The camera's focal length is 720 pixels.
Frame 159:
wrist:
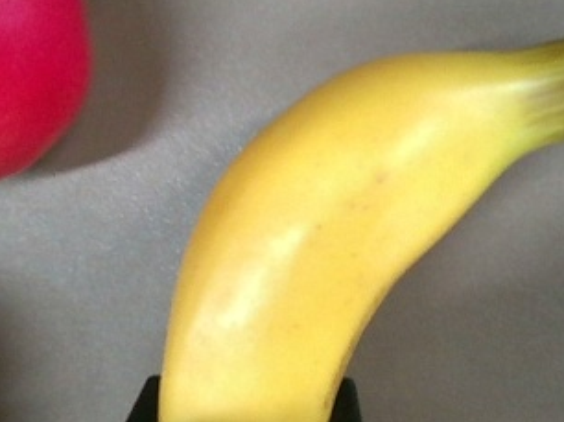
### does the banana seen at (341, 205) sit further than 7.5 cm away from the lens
yes

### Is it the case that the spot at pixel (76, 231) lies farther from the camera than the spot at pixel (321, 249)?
yes

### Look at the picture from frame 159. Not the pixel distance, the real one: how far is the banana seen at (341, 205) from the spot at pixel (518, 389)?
8.4 cm

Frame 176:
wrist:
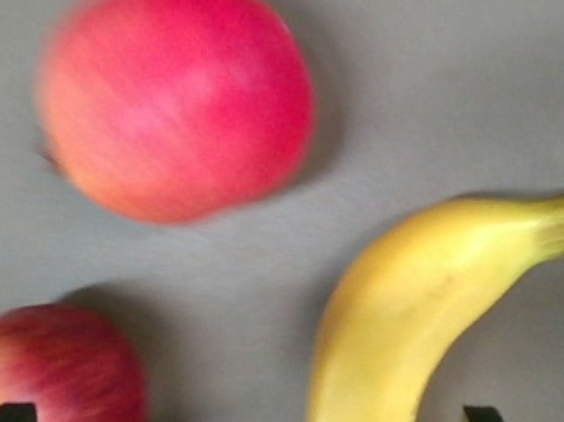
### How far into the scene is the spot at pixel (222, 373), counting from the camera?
25.9 cm

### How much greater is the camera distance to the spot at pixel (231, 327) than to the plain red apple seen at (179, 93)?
8.1 cm

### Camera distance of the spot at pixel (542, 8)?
22.3 cm

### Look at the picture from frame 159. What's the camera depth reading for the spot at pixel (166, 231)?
18.3 cm

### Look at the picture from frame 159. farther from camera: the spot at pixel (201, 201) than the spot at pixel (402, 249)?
yes

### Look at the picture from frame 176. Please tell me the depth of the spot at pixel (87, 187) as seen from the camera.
19.2 cm

